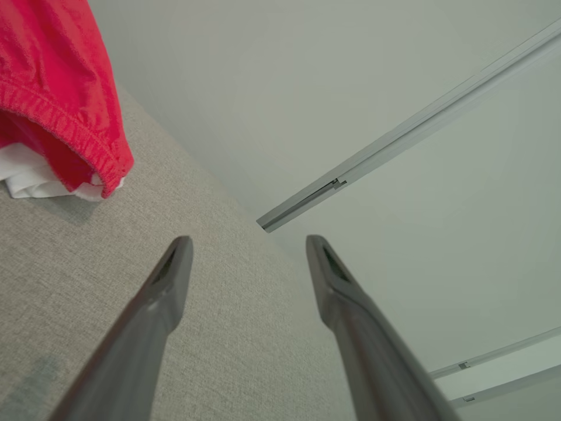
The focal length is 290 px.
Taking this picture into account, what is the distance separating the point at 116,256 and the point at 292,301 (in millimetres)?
248

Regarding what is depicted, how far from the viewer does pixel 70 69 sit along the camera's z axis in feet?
0.518

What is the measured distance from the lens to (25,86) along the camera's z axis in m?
0.129

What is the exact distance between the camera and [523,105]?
66.6 cm

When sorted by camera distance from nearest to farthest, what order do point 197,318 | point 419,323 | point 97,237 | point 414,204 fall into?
1. point 97,237
2. point 197,318
3. point 414,204
4. point 419,323

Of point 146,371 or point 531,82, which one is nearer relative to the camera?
point 146,371

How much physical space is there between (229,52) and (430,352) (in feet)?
4.096

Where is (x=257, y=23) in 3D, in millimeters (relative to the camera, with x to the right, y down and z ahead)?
(-43, -356, 535)

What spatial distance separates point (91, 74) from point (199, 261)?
0.173 m

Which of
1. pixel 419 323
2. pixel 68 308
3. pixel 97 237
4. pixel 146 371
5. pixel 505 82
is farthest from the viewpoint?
pixel 419 323

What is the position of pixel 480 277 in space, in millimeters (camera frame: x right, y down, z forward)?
(624, 210, 948)

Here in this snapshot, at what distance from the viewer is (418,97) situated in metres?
0.638

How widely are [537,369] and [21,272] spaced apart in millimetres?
1529

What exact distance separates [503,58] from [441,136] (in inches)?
7.34

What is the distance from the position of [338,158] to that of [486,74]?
0.345 m

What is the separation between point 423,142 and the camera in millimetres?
703

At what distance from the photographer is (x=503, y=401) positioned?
1.066 meters

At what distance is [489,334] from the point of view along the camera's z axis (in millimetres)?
1108

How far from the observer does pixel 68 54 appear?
0.156 meters

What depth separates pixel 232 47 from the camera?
0.555 meters

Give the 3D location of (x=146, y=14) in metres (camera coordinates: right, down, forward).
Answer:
(-0.252, -0.370, 0.509)

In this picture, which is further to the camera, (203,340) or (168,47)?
(168,47)
